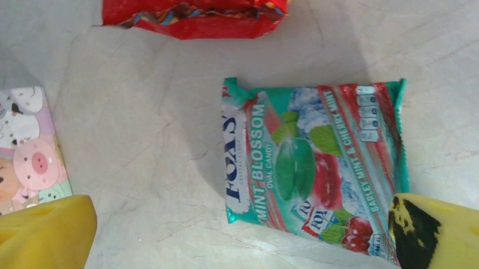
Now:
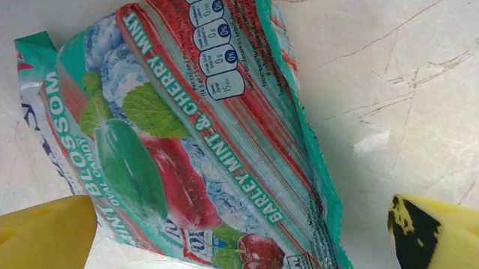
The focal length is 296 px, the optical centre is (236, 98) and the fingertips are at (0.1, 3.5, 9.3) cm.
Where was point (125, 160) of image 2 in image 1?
[296, 160]
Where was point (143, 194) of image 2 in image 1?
[297, 182]
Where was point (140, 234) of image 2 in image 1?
[275, 209]
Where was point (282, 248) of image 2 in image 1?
[372, 228]
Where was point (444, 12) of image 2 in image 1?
[475, 129]
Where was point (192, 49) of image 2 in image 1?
[357, 115]
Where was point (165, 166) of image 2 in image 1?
[321, 168]
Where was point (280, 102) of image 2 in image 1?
[392, 150]
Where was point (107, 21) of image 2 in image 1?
[309, 90]
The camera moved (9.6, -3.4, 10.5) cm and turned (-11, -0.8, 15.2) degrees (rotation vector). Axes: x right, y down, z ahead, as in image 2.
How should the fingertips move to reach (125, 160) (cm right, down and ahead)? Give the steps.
In image 1: (296, 160)
Lens distortion: small
Without the rotation = (296, 160) rotated by (11, 0.8, -15.2) degrees = (306, 85)
Shift in x = 306 - 125 = 181 px
Pixels from centre = 306 - 236 = 70 px
Depth = (focal length * move right - pixels from centre * move ahead) / shift = (296 * 9.6 - 70 * 10.5) / 181 = (2841.6 - 735) / 181 = 2106.6 / 181 = 11.6 cm
Right of the camera = (x - centre x) * depth / focal length = (125 - 236) * 11.6 / 296 = -4.3 cm
Down from the camera = (y - centre y) * depth / focal length = (160 - 98) * 11.6 / 296 = 2.4 cm
From the fingertips = (right, down, depth) - fingertips = (-4.3, 2.4, 11.6) - (0.1, 3.5, 9.3) = (-4.4, -1.1, 2.3) cm
Between the fingers? no
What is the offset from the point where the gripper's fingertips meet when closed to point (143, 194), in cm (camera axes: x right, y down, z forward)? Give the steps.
In image 1: (297, 182)
Lens distortion: small
Without the rotation = (297, 182) rotated by (11, 0.8, -15.2) degrees = (311, 105)
Shift in x = 311 - 143 = 168 px
Pixels from centre = 311 - 236 = 75 px
Depth = (focal length * move right - pixels from centre * move ahead) / shift = (296 * 9.6 - 75 * 10.5) / 168 = (2841.6 - 787.5) / 168 = 2054.1 / 168 = 12.2 cm
Right of the camera = (x - centre x) * depth / focal length = (143 - 236) * 12.2 / 296 = -3.8 cm
Down from the camera = (y - centre y) * depth / focal length = (194 - 98) * 12.2 / 296 = 4.0 cm
From the fingertips = (right, down, depth) - fingertips = (-3.8, 4.0, 12.2) - (0.1, 3.5, 9.3) = (-3.9, 0.5, 2.9) cm
Between the fingers? no
